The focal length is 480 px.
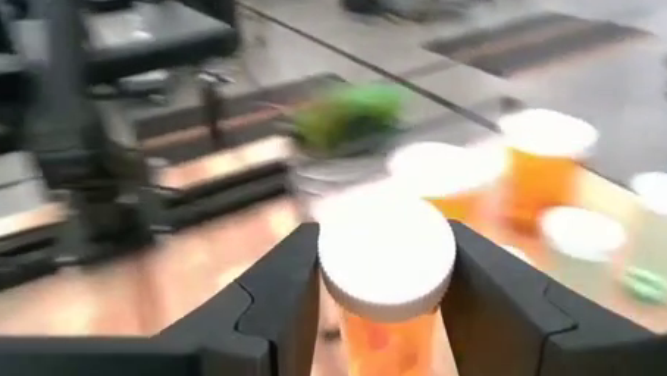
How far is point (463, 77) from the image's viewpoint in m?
3.176

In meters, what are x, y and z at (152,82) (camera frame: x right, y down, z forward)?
(-1.269, -0.735, 3.278)

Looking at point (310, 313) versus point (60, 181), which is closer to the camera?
point (310, 313)

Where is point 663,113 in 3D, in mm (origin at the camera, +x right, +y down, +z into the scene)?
(1728, -389, 2460)

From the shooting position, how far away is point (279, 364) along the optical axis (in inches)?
2.64

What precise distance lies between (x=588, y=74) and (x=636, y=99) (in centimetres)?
44.3

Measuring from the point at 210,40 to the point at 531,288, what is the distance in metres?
0.970

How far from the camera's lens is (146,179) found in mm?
632

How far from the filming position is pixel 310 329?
0.312 feet

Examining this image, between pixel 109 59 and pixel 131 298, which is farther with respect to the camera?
pixel 109 59

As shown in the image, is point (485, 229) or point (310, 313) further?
point (485, 229)

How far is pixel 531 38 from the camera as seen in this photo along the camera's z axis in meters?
3.699

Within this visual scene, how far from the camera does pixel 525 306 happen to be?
0.221 feet

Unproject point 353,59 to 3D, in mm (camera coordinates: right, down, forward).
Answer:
(157, -1020, 3727)

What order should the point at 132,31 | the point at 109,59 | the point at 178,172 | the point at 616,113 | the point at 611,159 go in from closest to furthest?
the point at 178,172 → the point at 109,59 → the point at 132,31 → the point at 611,159 → the point at 616,113

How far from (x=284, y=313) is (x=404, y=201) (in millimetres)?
41

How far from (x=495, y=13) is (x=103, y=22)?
13.352 ft

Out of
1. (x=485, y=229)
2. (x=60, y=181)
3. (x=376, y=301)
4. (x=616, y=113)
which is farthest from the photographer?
(x=616, y=113)

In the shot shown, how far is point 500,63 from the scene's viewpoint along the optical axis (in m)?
3.316

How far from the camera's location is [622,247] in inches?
11.10

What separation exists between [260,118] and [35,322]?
250.6 cm

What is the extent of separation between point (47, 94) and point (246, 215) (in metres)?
0.260

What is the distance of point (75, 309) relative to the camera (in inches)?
19.71
